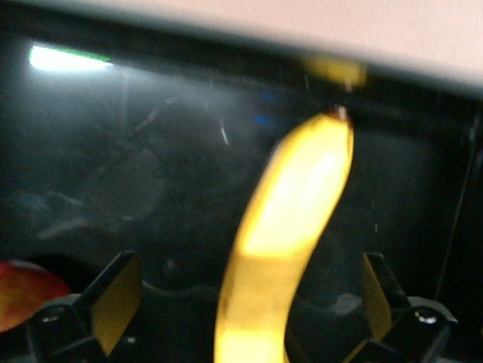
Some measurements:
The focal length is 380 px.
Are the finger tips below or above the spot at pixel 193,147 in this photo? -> below
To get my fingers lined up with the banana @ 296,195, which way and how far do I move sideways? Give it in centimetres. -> 2 right
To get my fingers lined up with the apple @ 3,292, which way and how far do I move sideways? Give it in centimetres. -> 11 left
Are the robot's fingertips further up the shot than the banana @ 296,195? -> no
